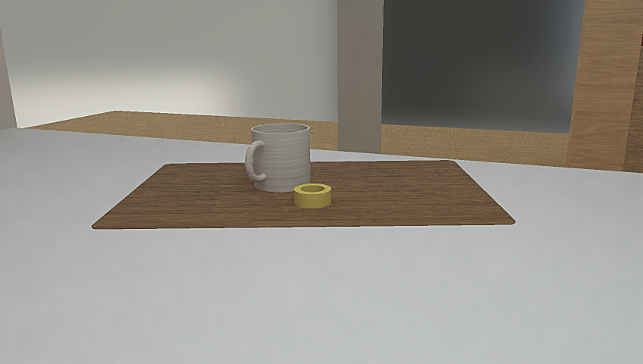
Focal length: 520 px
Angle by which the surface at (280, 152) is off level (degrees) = 90
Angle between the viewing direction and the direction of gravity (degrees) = 74
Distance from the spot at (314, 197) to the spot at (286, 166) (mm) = 86
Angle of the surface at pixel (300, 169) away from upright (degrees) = 1
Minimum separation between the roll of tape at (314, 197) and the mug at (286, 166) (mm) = 35
